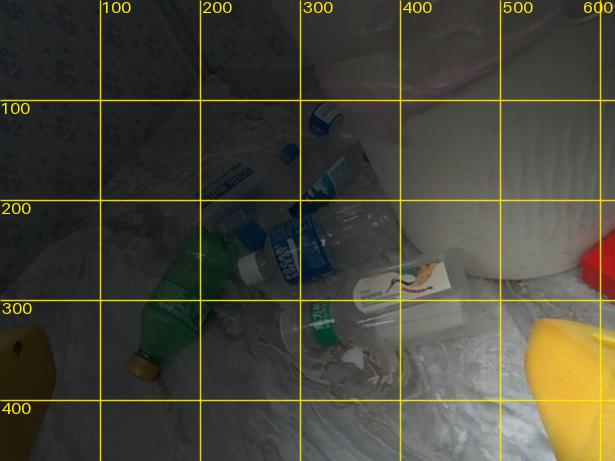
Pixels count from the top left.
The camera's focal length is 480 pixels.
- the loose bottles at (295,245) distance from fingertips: 367 mm
